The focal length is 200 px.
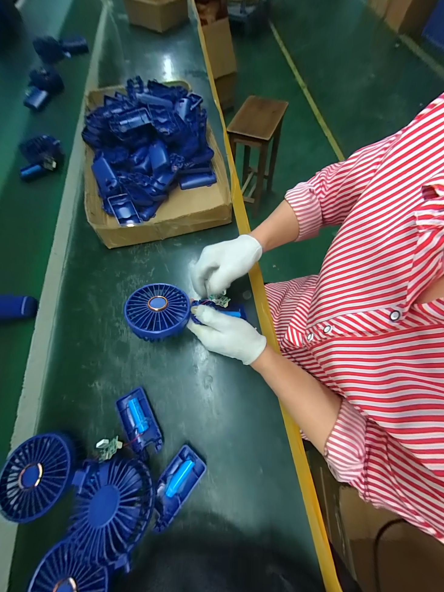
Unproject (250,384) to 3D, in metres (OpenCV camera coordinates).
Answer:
(0.049, 0.149, 0.333)

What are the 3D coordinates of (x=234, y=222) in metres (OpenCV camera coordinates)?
(0.028, -0.170, 0.457)

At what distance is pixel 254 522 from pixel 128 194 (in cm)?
62.1

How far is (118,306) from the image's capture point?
38.7 cm

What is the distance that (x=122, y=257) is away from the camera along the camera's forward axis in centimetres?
43.3

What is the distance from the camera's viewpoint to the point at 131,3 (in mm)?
850

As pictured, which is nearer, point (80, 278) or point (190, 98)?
point (80, 278)

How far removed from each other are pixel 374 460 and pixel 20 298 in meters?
0.602

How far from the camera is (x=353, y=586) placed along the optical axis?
29.4 cm

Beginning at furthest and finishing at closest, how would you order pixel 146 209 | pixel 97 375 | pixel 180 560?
pixel 146 209 > pixel 97 375 > pixel 180 560

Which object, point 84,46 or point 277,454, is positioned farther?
point 84,46

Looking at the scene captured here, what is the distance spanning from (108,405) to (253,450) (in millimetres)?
244

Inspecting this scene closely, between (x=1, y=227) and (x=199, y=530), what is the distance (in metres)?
0.637

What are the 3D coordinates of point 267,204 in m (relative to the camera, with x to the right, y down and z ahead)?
(0.323, -0.654, 1.425)

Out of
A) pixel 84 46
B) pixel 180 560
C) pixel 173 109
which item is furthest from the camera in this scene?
pixel 84 46

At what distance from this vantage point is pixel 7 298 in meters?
0.357

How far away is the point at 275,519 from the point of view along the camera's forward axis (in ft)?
0.899

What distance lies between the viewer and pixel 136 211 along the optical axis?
442 millimetres

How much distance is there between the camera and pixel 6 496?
250mm

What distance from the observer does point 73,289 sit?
39.3 cm

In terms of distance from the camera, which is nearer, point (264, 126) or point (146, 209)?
point (146, 209)

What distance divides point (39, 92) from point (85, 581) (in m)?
1.151

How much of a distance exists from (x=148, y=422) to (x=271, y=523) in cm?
21.9
